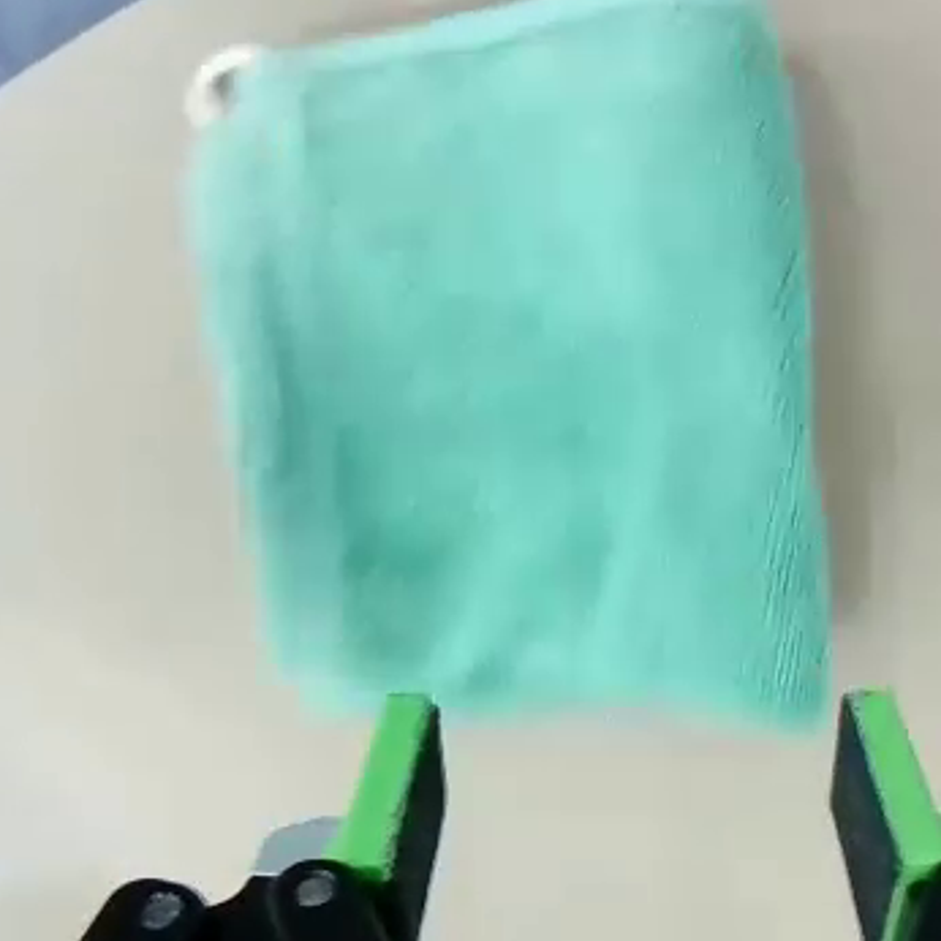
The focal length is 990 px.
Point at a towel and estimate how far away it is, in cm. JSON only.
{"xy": [523, 333], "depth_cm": 22.7}
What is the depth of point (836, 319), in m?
0.24
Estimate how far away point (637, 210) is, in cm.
21.2
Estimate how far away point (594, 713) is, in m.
0.29
